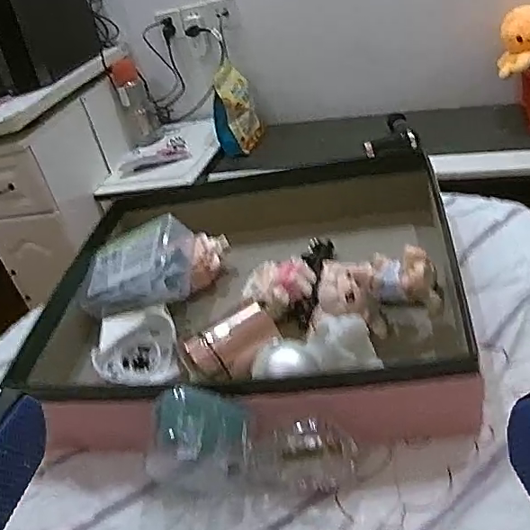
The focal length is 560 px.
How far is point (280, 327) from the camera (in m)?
0.372
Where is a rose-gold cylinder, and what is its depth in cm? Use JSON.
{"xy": [226, 346], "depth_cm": 31.4}
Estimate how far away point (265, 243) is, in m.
0.467
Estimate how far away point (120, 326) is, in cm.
38.3
